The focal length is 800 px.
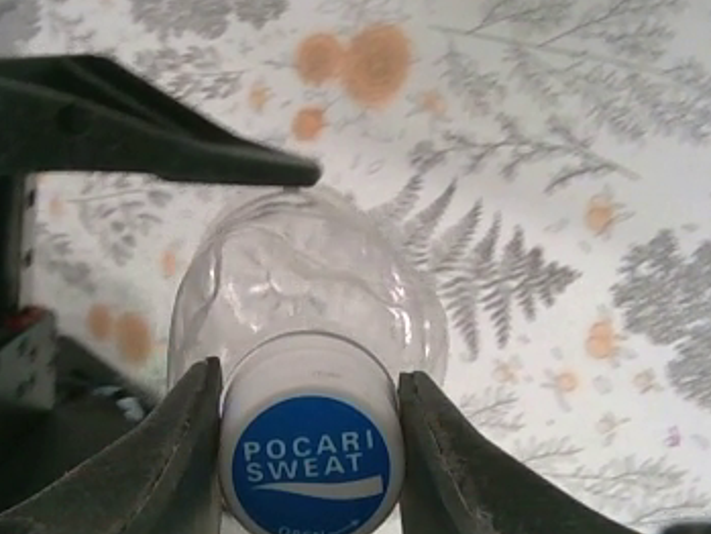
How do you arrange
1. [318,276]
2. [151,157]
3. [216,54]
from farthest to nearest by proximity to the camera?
1. [216,54]
2. [151,157]
3. [318,276]

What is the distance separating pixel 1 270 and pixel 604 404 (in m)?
0.273

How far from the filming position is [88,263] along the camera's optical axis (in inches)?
23.75

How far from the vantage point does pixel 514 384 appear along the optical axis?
40.6 centimetres

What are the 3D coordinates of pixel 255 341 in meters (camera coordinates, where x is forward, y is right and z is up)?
(0.159, -0.020, -0.015)

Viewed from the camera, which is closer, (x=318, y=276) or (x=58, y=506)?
(x=58, y=506)

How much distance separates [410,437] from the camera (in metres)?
0.126

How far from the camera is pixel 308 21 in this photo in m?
0.478

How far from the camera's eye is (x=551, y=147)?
394 millimetres

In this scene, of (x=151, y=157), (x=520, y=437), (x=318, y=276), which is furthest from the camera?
(x=520, y=437)

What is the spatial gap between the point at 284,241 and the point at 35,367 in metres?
0.121

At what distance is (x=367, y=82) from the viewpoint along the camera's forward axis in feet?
1.492

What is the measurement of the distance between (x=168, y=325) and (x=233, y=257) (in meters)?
0.389

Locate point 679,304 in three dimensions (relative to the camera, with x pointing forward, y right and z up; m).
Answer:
(0.360, 0.144, -0.017)

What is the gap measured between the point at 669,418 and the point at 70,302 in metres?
0.446

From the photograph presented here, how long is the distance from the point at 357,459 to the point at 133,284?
47.7 cm

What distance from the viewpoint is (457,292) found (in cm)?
42.4

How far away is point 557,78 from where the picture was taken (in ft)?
1.284

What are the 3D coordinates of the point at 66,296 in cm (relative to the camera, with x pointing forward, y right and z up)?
(61.9, -22.7, -2.3)

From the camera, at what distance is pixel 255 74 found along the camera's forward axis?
0.503 meters

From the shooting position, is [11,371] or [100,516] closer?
[100,516]

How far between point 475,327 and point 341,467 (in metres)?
0.300

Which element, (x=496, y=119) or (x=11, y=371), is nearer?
(x=11, y=371)
